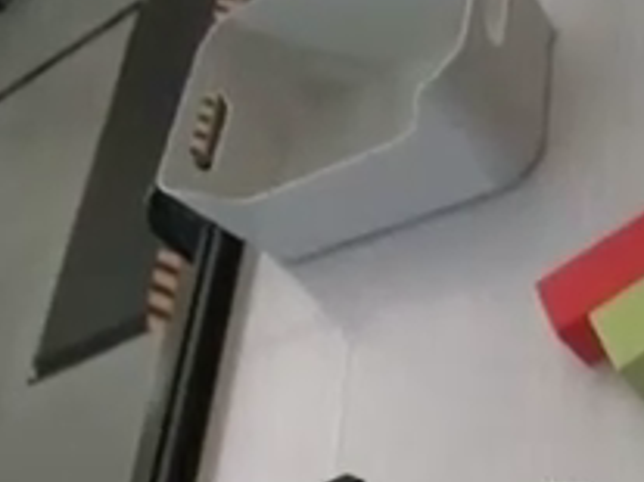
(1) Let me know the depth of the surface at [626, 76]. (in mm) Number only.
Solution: 496
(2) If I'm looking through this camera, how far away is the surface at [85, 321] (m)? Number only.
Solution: 2.613
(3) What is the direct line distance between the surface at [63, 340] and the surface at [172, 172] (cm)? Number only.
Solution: 215.7
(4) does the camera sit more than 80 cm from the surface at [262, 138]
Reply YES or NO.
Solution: NO
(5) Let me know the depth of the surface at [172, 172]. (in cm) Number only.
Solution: 56.7
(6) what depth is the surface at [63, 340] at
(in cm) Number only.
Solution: 262.4
